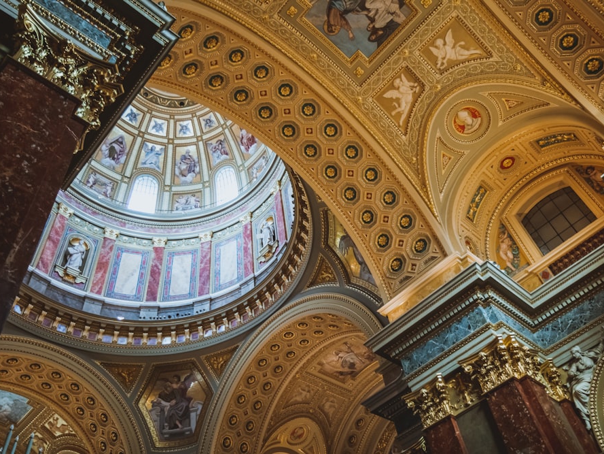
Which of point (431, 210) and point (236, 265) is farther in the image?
point (236, 265)

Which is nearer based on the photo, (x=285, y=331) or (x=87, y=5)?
(x=87, y=5)

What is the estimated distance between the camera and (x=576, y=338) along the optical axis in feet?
25.8

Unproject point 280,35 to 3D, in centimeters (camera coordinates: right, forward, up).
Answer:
(-40, 965, 349)

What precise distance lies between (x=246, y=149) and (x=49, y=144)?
51.3ft

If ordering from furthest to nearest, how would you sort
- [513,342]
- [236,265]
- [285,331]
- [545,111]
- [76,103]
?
[236,265] > [285,331] > [545,111] > [513,342] > [76,103]

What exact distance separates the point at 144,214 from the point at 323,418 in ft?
30.9

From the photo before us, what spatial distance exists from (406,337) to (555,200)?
412cm

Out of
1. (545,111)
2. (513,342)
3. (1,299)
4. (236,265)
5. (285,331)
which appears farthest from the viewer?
(236,265)

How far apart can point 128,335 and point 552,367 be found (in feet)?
39.5

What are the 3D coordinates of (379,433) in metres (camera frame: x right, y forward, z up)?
(2.37, 16.11, -6.30)

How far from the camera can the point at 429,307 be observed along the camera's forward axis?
8.61 m

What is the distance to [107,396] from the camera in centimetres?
1476

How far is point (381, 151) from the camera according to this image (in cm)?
1042

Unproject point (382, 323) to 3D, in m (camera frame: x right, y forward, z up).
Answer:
(1.74, 11.32, -2.07)

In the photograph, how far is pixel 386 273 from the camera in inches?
411

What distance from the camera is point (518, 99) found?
373 inches

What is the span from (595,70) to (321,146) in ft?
16.6

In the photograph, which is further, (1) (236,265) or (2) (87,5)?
(1) (236,265)

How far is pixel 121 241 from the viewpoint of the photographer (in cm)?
1814

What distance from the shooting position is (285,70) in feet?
32.9

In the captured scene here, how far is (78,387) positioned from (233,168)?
29.7 feet

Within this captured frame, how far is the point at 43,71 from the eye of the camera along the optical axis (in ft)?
13.9
